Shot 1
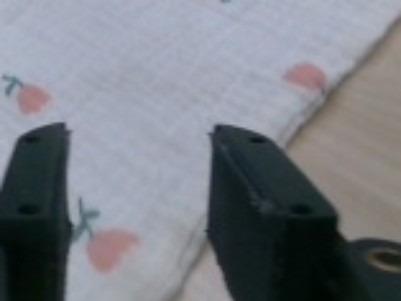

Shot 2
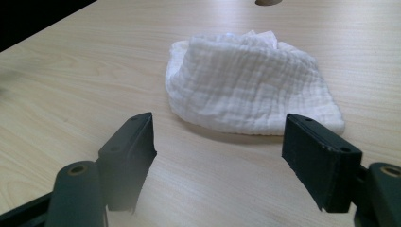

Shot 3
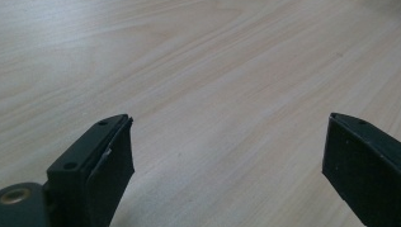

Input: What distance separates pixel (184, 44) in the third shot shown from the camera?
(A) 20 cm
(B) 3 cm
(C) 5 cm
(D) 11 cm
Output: (A)
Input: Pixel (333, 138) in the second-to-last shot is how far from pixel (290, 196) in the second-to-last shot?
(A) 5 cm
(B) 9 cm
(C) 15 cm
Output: (B)
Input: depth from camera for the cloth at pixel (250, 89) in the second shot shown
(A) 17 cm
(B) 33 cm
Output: (A)
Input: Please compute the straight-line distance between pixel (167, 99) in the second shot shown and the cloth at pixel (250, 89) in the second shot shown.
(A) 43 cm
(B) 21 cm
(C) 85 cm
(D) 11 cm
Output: (D)
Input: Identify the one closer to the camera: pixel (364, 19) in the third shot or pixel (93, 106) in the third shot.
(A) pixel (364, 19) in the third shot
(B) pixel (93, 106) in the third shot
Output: (B)
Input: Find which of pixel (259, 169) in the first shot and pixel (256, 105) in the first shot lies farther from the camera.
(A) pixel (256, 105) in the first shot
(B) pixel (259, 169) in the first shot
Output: (A)
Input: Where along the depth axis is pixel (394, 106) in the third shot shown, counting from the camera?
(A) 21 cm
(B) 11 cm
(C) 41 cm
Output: (A)
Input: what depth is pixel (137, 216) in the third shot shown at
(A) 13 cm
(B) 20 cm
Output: (A)
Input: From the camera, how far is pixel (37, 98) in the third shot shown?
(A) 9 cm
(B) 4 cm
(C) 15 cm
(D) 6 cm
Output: (C)
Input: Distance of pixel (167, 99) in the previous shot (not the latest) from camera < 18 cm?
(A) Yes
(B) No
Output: (B)
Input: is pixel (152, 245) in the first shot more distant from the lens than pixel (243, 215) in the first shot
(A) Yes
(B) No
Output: (A)
